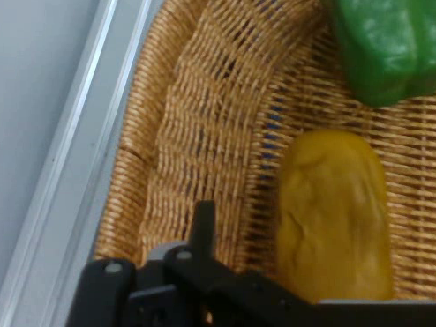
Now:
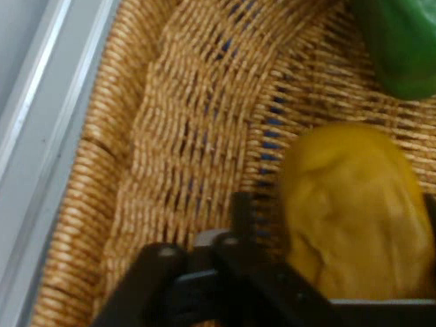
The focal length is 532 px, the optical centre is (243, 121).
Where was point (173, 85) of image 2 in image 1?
[188, 101]
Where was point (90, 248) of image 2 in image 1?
[128, 227]
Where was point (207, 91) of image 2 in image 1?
[217, 103]
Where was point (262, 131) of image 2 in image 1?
[263, 134]
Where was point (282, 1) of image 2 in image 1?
[277, 26]
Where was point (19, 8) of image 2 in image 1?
[69, 33]
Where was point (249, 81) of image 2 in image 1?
[251, 93]
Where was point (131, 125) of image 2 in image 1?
[156, 135]
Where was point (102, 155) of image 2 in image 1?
[134, 159]
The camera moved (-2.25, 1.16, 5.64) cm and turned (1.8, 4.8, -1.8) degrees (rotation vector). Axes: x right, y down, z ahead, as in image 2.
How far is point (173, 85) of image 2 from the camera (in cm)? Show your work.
In image 1: (188, 101)
Lens distortion: small
With the camera's turn undone = (188, 101) rotated by (-1.8, -4.8, 1.8) degrees = (143, 115)
Disparity in x = 143 − 173 = -30 px
Pixels from centre = 143 − 243 = -100 px
Depth = (focal length × move right − pixels from centre × move ahead) / disparity = (532 × (-2.25) − (-100) × 5.64) / (-30) = (-1197 − (-564)) / (-30) = -633 / (-30) = 21.1 cm
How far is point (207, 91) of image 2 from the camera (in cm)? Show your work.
In image 1: (217, 103)
Lens distortion: small
With the camera's turn undone = (217, 103) rotated by (-1.8, -4.8, 1.8) degrees = (172, 118)
Disparity in x = 172 − 207 = -35 px
Pixels from centre = 172 − 243 = -71 px
Depth = (focal length × move right − pixels from centre × move ahead) / disparity = (532 × (-2.25) − (-71) × 5.64) / (-35) = (-1197 − (-400.44)) / (-35) = -796.56 / (-35) = 22.8 cm
